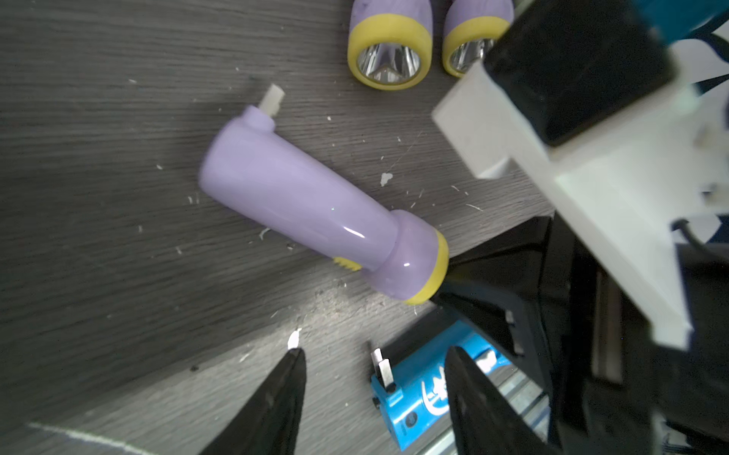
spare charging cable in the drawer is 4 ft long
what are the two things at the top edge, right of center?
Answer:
flashlights
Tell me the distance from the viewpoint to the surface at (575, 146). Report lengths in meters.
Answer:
around 0.063 m
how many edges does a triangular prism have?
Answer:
A triangular prism has nine edges.
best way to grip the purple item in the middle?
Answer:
across the barrel, with light force
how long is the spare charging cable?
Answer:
4 ft
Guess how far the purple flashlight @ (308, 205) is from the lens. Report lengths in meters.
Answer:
around 0.106 m
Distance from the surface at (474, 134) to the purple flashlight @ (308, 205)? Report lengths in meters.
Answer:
around 0.067 m
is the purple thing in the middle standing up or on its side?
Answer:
on its side
